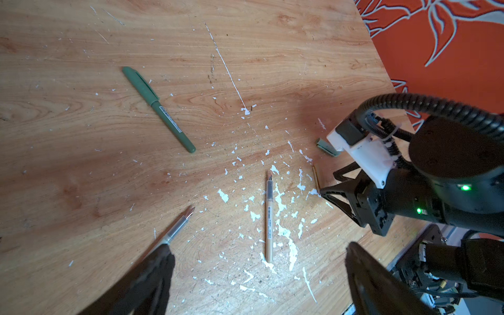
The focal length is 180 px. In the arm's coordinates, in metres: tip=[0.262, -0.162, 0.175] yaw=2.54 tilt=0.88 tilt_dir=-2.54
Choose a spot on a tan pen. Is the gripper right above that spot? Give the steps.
Tan pen: pixel (269, 218)
Where the gripper would land: (204, 232)
Error right in the image ≈ 0.092 m
Error up in the image ≈ 0.017 m
Image right, in the arm's axes = (cos(yaw), sin(yaw)) = (cos(2.54), sin(2.54)) = (-0.824, 0.566)
Image up, in the arm's axes = (-sin(yaw), cos(yaw)) = (-0.566, -0.824)
Move = error right × image right + error up × image up = 0.092 × (-0.824, 0.566) + 0.017 × (-0.566, -0.824) = (-0.085, 0.038) m
Goal = tip + move = (0.262, -0.162) + (-0.085, 0.038) = (0.177, -0.124) m
Distance to move = √((-0.085)² + 0.038²) = 0.093 m
Lined up (within 0.02 m)? 0.093 ≥ 0.02, so no
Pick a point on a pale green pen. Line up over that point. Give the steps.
Pale green pen: pixel (177, 229)
Where the gripper would land: (204, 232)
Error right in the image ≈ -0.035 m
Error up in the image ≈ 0.006 m
Image right, in the arm's axes = (cos(yaw), sin(yaw)) = (cos(2.54), sin(2.54)) = (-0.824, 0.566)
Image up, in the arm's axes = (-sin(yaw), cos(yaw)) = (-0.566, -0.824)
Move = error right × image right + error up × image up = -0.035 × (-0.824, 0.566) + 0.006 × (-0.566, -0.824) = (0.025, -0.025) m
Goal = tip + move = (0.262, -0.162) + (0.025, -0.025) = (0.287, -0.187) m
Distance to move = √(0.025² + (-0.025)²) = 0.035 m
Lined up already (within 0.02 m)? 0.035 ≥ 0.02, so no
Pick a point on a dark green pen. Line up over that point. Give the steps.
Dark green pen: pixel (158, 109)
Where the gripper would land: (204, 232)
Error right in the image ≈ -0.078 m
Error up in the image ≈ 0.150 m
Image right, in the arm's axes = (cos(yaw), sin(yaw)) = (cos(2.54), sin(2.54)) = (-0.824, 0.566)
Image up, in the arm's axes = (-sin(yaw), cos(yaw)) = (-0.566, -0.824)
Move = error right × image right + error up × image up = -0.078 × (-0.824, 0.566) + 0.150 × (-0.566, -0.824) = (-0.021, -0.168) m
Goal = tip + move = (0.262, -0.162) + (-0.021, -0.168) = (0.241, -0.330) m
Distance to move = √((-0.021)² + (-0.168)²) = 0.169 m
Lined up already (within 0.02 m)? 0.169 ≥ 0.02, so no
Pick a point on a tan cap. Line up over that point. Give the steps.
Tan cap: pixel (316, 178)
Where the gripper would land: (204, 232)
Error right in the image ≈ 0.196 m
Error up in the image ≈ 0.081 m
Image right, in the arm's axes = (cos(yaw), sin(yaw)) = (cos(2.54), sin(2.54)) = (-0.824, 0.566)
Image up, in the arm's axes = (-sin(yaw), cos(yaw)) = (-0.566, -0.824)
Move = error right × image right + error up × image up = 0.196 × (-0.824, 0.566) + 0.081 × (-0.566, -0.824) = (-0.207, 0.044) m
Goal = tip + move = (0.262, -0.162) + (-0.207, 0.044) = (0.055, -0.118) m
Distance to move = √((-0.207)² + 0.044²) = 0.212 m
Lined up already (within 0.02 m)? 0.212 ≥ 0.02, so no
